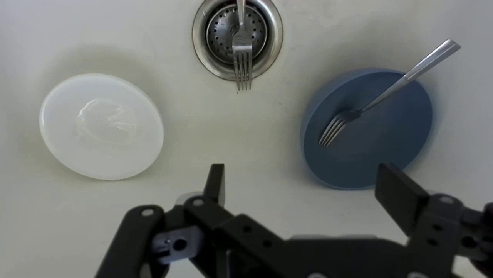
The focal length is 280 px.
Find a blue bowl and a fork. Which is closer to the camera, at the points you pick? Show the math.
Blue bowl: pixel (378, 135), depth ≈ 41.5 cm
Fork: pixel (418, 70), depth ≈ 32.0 cm
Compare the depths: 32.0 < 41.5
Closer: fork
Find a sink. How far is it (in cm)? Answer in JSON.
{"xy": [238, 146], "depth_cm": 42.8}
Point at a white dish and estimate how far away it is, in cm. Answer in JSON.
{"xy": [102, 127], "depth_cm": 35.0}
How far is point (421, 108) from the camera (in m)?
0.364
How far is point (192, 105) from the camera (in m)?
0.393
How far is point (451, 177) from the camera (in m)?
0.512
